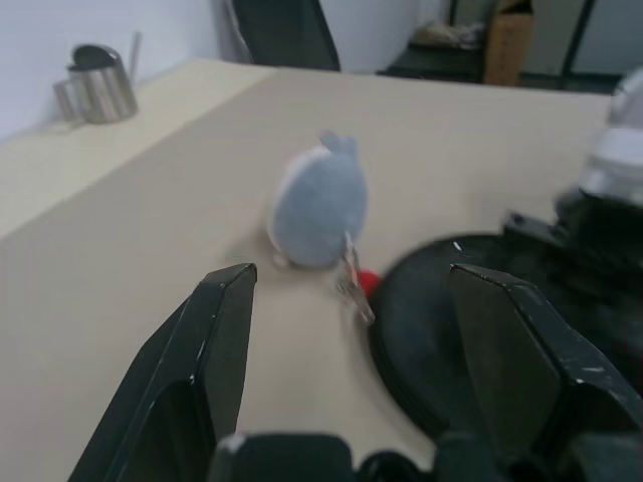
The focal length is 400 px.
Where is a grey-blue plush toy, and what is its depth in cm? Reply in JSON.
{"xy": [317, 210], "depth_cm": 27.1}
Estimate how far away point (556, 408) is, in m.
0.062
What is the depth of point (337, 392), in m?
0.233
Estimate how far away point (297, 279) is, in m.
0.308
